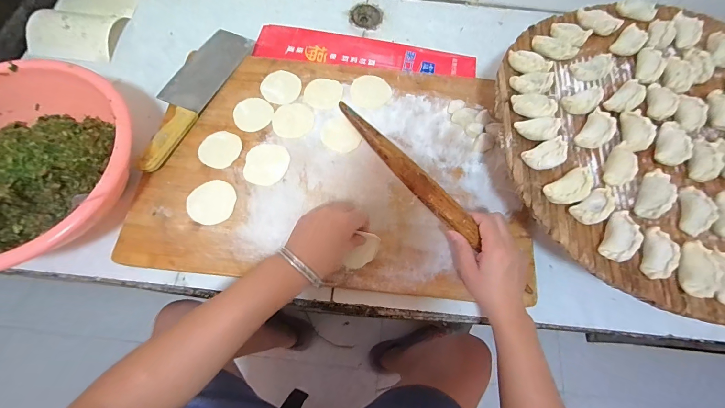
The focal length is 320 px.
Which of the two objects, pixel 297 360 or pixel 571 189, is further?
pixel 297 360

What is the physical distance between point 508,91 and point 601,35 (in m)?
0.183

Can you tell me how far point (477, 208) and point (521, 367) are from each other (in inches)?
8.18

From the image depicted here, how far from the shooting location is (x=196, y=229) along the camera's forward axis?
0.444 m

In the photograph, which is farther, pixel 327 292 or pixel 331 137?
pixel 331 137

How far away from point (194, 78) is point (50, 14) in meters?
0.305

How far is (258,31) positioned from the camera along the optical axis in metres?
0.600

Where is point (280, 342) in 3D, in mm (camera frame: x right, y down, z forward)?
(-245, 415, 964)

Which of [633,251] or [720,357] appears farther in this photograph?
[720,357]

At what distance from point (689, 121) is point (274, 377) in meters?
1.150

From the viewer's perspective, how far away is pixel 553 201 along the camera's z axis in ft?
1.166

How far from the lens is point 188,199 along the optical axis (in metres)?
0.456

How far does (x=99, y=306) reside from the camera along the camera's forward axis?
3.435 feet

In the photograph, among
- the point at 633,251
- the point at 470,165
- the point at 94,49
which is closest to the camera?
the point at 633,251

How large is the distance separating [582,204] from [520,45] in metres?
0.251

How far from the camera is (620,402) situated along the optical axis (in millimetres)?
1217

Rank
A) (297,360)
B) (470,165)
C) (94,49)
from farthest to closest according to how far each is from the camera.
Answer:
(297,360) > (94,49) > (470,165)

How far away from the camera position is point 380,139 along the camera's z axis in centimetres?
37.7

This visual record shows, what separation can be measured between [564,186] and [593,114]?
120 mm

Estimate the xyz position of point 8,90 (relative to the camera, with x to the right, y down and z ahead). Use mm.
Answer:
(-506, -162, 458)

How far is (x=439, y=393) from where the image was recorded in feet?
1.840

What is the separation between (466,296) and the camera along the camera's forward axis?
0.413m

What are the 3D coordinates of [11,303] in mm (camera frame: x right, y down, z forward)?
(-1188, 338, 1085)
